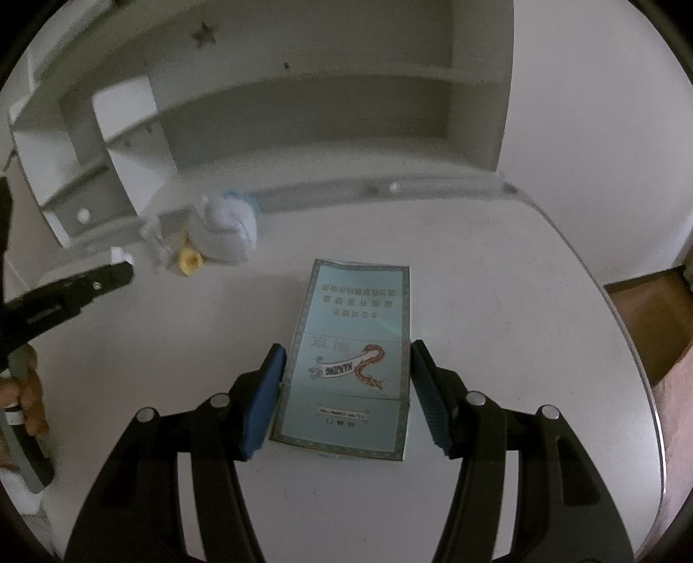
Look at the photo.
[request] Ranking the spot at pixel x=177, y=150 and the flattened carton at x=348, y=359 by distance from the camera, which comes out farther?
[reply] the spot at pixel x=177, y=150
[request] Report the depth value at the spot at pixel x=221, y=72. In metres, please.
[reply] 0.280 m
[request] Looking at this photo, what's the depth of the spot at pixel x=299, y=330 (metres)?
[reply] 0.124 m
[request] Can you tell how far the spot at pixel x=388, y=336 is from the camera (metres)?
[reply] 0.122 m
